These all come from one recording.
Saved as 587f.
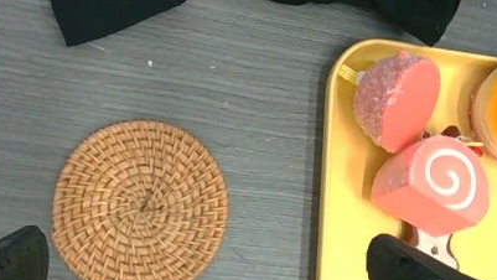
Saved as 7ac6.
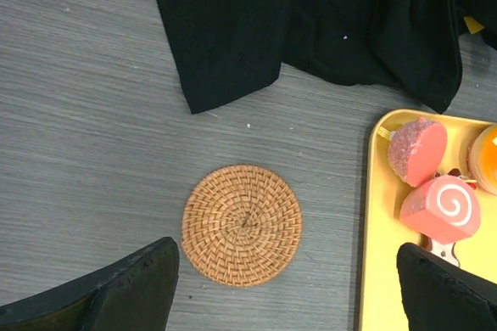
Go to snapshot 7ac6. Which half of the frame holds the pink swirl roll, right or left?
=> Right
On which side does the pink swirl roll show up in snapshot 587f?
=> Right
